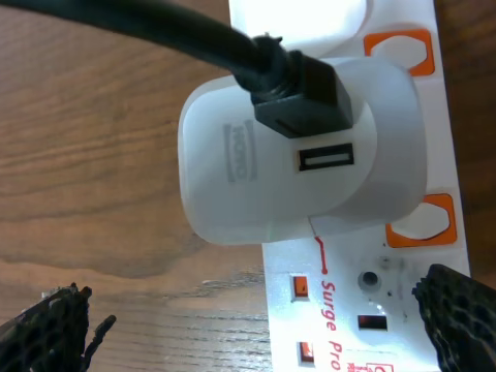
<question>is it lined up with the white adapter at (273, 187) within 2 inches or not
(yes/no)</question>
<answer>Yes.</answer>
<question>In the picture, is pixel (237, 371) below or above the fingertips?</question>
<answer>Below.</answer>
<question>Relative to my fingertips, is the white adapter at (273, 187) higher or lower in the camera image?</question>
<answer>Higher.</answer>
